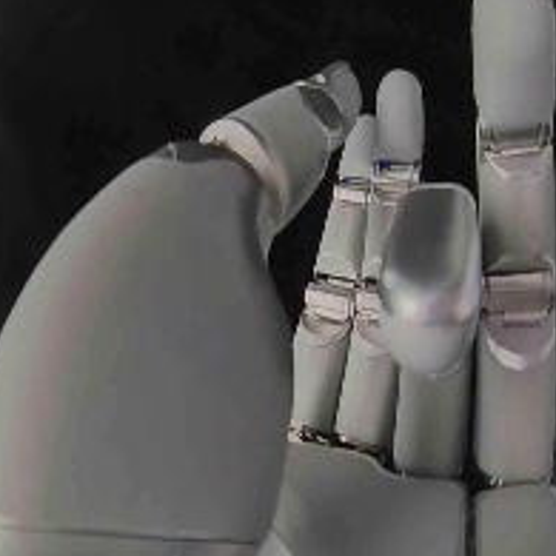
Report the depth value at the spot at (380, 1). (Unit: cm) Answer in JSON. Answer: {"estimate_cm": 55.7}
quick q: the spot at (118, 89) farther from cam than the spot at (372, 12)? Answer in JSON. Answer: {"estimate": true}
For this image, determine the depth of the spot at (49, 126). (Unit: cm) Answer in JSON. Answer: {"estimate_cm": 68.0}
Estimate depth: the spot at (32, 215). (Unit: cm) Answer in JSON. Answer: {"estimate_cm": 66.1}
